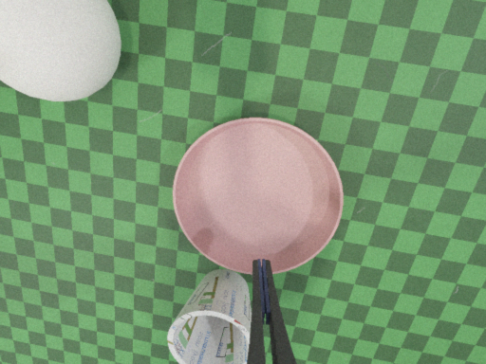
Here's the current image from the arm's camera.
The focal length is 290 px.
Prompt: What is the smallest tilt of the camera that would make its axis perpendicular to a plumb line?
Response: ~69°

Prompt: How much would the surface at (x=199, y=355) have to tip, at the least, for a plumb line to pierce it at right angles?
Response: ~81°

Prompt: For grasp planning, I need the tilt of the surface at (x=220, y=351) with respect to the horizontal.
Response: ~81°

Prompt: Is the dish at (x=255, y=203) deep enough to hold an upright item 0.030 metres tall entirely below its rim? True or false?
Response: false

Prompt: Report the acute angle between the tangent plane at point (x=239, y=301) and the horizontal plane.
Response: ~80°

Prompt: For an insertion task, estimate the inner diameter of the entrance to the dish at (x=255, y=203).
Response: ~0.088 metres

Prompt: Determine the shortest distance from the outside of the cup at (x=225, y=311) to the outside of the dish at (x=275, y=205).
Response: ~0.010 metres

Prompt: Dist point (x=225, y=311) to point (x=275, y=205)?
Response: ~0.063 metres

